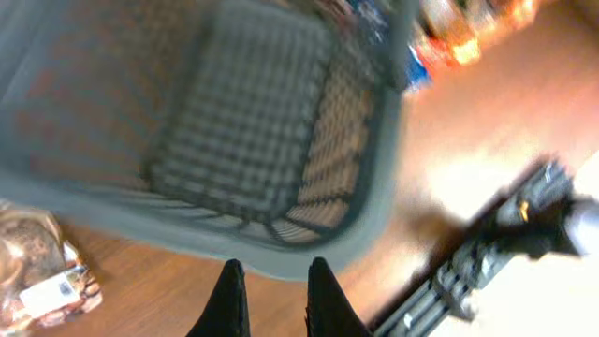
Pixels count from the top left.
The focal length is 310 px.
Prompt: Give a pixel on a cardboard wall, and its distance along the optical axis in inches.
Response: I can't answer that: there isn't a cardboard wall in the photo.

Prompt: Determine whether the point at (410, 151) or the point at (577, 211) is closer to the camera.
Response: The point at (577, 211)

Prompt: At which pixel can you see a snack bag, and how far away, in inches?
Response: (37, 272), 15.2 in

